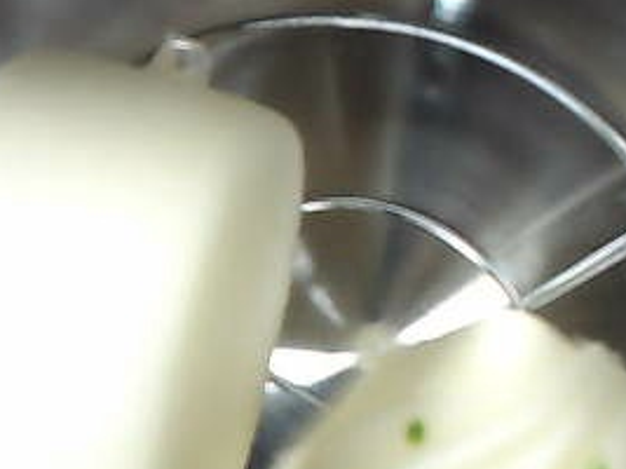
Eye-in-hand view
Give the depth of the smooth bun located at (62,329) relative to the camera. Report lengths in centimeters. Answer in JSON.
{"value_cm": 10.9}
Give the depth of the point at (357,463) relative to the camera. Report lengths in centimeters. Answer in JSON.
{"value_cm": 11.6}
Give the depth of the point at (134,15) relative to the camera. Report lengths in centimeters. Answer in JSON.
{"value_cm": 18.4}
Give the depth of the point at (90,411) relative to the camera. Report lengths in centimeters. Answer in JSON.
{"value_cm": 10.9}
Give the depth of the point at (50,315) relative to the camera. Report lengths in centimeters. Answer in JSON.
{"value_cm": 10.9}
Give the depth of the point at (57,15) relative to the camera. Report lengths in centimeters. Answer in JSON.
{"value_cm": 17.9}
